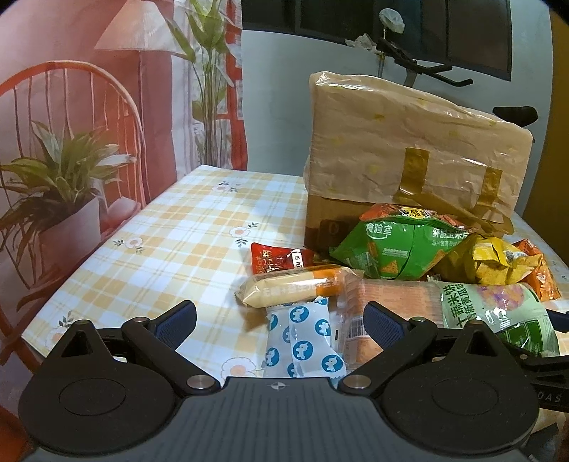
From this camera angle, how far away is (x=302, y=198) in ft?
1.618

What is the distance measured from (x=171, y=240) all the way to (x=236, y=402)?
35.3 cm

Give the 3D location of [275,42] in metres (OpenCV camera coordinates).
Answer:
(-0.017, -0.971, 1.025)

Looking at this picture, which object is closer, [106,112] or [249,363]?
[249,363]

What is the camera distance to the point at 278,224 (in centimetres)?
41.3

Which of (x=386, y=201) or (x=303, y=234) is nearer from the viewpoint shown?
(x=386, y=201)

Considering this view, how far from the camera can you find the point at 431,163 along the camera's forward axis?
250 millimetres

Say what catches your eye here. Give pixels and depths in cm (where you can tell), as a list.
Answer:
- red wire chair [71,117]
- red packet [274,259]: 32.0 cm
- dark green chip bag [398,245]: 22.3 cm
- checked tablecloth [171,249]: 35.3 cm
- pale green bag [498,316]: 17.0 cm
- potted plant [60,185]: 29.9 cm

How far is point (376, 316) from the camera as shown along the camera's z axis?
0.394ft

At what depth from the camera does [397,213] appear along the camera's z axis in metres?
0.228

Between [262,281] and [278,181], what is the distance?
0.357m

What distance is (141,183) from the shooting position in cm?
49.8

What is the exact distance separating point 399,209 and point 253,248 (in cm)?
17.3

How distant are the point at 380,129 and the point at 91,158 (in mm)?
433

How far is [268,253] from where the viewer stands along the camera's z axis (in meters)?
0.326

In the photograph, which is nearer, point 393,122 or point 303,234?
point 393,122

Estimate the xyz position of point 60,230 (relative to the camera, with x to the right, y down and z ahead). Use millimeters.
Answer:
(-342, -19, 313)

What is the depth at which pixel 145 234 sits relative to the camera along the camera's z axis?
0.383 m
